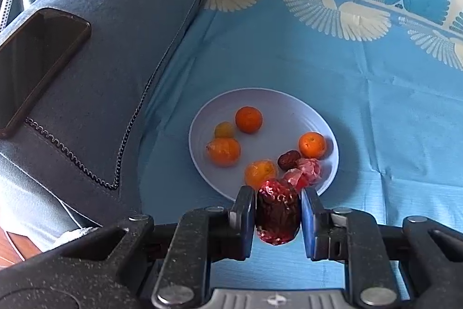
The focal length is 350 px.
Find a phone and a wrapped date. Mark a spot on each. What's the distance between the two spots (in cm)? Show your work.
Phone: pixel (22, 70), depth ≈ 25.6 cm
Wrapped date: pixel (277, 216), depth ≈ 13.1 cm
Offset in the image plane ≈ 25.2 cm
Depth offset = 25.6 − 13.1 = 12.5 cm
Distance = √(offset in the image plane² + depth offset²) = √(25.2² + 12.5²) = 28.1 cm
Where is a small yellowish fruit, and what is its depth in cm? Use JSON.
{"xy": [224, 129], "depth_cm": 44.8}
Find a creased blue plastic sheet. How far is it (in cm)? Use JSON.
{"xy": [427, 135], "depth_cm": 55.0}
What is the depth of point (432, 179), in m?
0.48
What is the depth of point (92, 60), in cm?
32.2
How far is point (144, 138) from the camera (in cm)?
42.9
